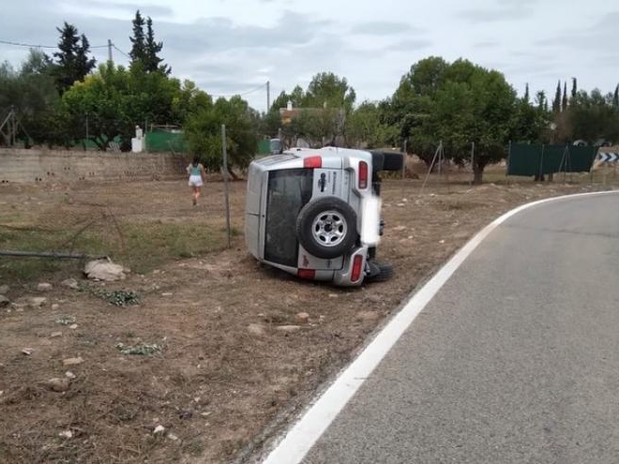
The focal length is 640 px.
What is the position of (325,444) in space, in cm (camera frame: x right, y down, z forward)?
(10, 127, 382)

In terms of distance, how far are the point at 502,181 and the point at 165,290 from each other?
1330 inches

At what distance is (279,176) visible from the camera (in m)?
8.16

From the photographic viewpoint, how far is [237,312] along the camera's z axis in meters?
6.88

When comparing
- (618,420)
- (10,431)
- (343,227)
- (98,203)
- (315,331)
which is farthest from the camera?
(98,203)

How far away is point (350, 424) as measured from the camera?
4.12m

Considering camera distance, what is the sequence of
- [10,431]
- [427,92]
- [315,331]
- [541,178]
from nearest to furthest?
[10,431] → [315,331] → [541,178] → [427,92]

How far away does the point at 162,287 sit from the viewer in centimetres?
800

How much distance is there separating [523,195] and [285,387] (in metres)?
23.4

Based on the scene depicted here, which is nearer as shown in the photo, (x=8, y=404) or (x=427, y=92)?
(x=8, y=404)

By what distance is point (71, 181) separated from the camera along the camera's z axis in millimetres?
28371

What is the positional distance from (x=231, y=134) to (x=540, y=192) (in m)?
17.5

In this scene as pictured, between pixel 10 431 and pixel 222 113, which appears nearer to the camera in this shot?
pixel 10 431

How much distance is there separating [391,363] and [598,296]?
161 inches

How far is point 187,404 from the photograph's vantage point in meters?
4.38

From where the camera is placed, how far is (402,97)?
206 feet

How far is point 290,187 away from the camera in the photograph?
8.13 meters

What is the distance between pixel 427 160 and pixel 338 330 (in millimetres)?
39389

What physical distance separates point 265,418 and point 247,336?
1870 millimetres

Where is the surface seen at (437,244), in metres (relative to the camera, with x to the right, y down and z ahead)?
(2.46, 0.23, 12.51)

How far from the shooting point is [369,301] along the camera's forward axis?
7.77 m

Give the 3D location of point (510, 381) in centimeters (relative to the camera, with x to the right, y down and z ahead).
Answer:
(154, 115, 501)

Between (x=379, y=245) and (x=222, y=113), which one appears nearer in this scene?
(x=379, y=245)
